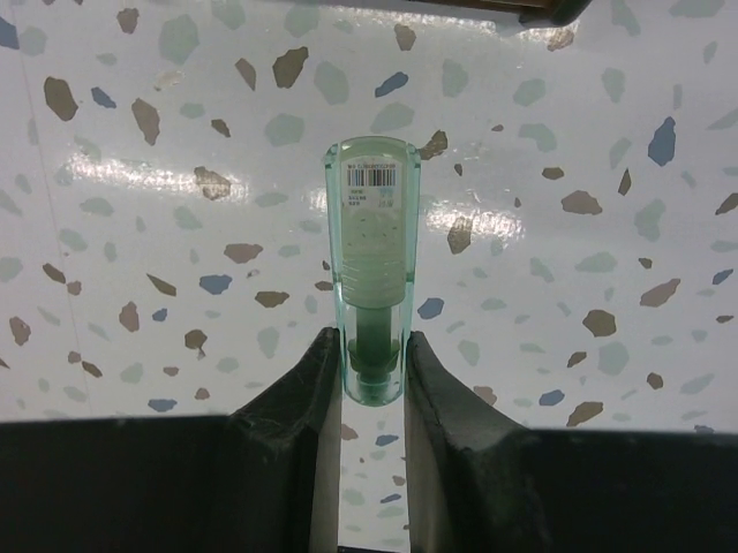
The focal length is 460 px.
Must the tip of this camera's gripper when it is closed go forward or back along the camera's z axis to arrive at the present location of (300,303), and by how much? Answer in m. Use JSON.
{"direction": "forward", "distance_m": 0.107}

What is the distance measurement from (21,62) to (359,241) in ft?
0.661

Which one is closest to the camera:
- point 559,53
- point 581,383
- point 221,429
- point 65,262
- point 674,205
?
point 221,429

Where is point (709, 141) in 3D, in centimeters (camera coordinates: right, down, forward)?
(15.5, -6.7, 21.0)

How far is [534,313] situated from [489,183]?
3.17 inches

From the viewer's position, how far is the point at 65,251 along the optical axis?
0.247 metres

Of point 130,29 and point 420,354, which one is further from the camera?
point 130,29

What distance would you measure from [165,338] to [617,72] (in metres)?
0.275

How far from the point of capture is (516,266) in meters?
0.242

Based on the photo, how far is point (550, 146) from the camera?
21.4 centimetres

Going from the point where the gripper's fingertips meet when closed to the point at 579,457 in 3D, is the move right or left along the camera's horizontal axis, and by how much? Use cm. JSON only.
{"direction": "right", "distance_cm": 1.6}

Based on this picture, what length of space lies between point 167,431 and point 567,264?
0.781ft

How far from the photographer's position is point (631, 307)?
0.251 m

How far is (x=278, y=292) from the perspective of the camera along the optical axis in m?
0.254

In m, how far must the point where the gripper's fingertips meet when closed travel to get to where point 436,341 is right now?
0.122

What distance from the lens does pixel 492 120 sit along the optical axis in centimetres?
21.0

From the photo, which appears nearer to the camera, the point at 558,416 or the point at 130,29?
the point at 130,29

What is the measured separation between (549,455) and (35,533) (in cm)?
3.5

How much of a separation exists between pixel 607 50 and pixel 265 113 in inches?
6.08

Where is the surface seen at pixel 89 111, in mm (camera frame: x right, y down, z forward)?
(-137, -82, 213)

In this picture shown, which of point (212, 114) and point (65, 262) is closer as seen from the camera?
point (212, 114)

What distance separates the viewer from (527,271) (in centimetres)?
24.3

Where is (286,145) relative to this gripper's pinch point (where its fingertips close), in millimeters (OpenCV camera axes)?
(-43, -84, 68)

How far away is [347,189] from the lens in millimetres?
112

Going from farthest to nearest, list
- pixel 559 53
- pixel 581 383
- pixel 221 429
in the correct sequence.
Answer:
pixel 581 383, pixel 559 53, pixel 221 429

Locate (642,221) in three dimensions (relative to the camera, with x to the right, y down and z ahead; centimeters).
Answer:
(13.4, -3.1, 22.8)

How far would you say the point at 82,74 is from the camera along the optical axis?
0.676 feet
